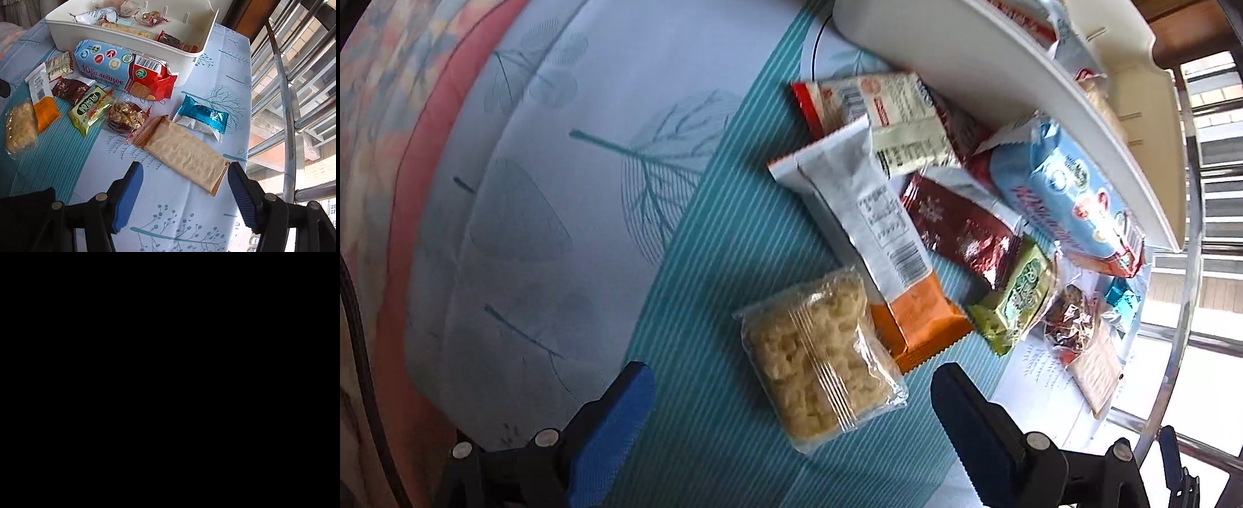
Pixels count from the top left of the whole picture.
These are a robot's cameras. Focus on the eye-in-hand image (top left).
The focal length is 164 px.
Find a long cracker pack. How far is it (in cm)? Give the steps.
Position in the image: (185, 151)
Edges: (171, 169), (193, 135)
Size in the image = sqrt((193 - 171)^2 + (169 - 135)^2) = 40 px
Actual size: about 5.6 cm
Distance = focal length * actual size / size in the image = 164 * 5.6 / 40 = 23.0 cm
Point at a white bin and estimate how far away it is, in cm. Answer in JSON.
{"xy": [131, 42], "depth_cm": 19.9}
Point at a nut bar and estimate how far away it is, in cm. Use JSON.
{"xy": [126, 117], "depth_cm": 20.1}
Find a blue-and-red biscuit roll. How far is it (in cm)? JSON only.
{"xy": [123, 71], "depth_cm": 20.2}
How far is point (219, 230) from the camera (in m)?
0.190
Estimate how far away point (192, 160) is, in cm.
21.5
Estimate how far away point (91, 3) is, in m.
0.282
